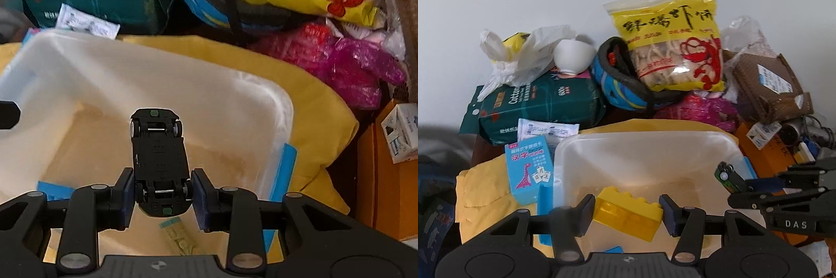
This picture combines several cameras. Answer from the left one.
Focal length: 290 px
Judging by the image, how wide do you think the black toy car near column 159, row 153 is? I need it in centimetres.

Somewhere near 2.6 cm.

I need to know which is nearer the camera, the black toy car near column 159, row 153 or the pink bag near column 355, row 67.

The black toy car, I think.

